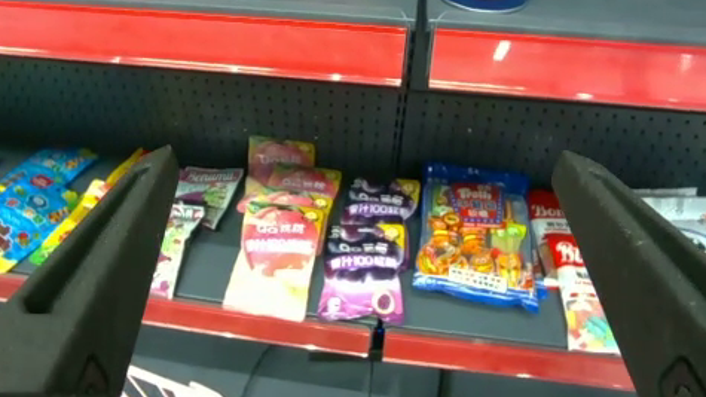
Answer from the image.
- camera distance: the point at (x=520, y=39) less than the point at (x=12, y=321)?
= no
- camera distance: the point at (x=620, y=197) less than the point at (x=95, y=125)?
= yes
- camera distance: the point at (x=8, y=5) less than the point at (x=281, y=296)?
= yes
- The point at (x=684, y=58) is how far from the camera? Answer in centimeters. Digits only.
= 30.6
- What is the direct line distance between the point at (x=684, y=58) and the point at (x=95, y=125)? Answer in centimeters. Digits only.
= 80.2
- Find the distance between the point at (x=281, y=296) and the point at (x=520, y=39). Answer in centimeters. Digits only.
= 43.6
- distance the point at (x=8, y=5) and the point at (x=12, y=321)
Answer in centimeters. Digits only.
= 37.7
